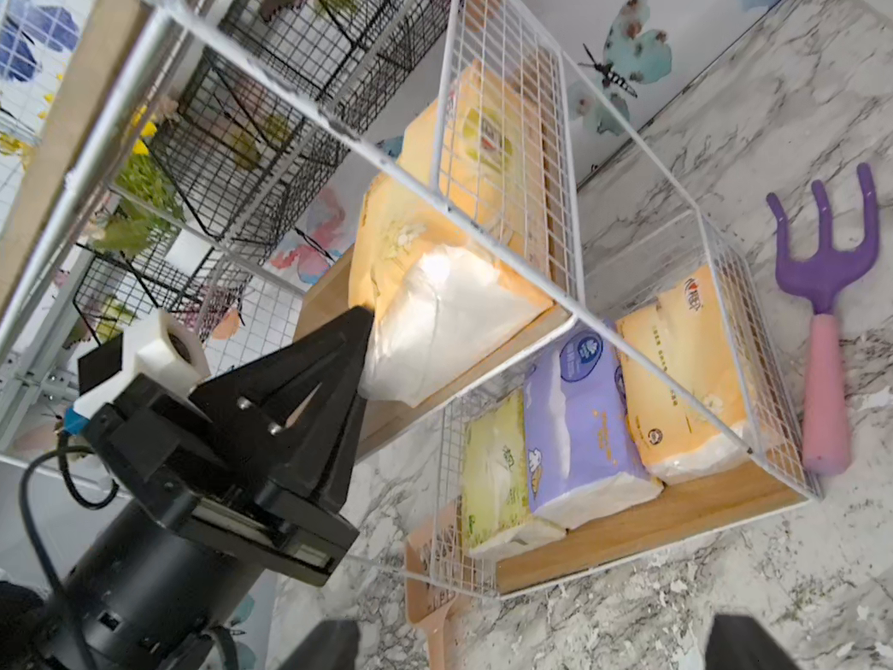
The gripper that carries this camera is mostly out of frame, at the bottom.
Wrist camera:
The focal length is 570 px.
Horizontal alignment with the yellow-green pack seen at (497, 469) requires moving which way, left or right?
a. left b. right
a.
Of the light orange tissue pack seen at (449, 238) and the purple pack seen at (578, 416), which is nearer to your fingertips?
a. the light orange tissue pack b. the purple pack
a.
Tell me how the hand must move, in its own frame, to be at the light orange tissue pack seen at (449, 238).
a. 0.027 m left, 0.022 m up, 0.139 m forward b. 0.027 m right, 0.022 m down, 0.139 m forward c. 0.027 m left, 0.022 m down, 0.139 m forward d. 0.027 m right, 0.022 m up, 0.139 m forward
a.
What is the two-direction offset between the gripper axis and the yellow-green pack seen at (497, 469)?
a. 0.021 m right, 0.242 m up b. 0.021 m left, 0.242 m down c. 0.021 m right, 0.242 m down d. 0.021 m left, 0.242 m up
b.
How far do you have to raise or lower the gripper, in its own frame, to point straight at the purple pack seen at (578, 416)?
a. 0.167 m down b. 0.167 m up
a.
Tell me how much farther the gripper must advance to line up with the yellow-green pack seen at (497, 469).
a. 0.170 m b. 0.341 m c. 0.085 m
b.
